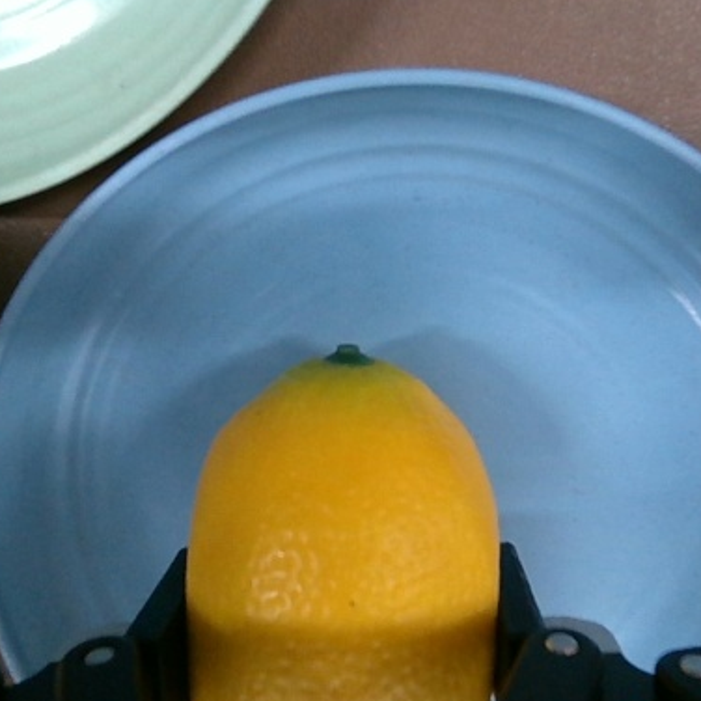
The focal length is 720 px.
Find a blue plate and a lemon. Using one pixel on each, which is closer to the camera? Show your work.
Blue plate: pixel (653, 362), depth ≈ 15.5 cm
Lemon: pixel (342, 554), depth ≈ 11.0 cm
Comparison: 11.0 < 15.5
Closer: lemon
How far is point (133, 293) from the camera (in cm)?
15.4
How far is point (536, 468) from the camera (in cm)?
16.6
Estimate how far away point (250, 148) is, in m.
0.141
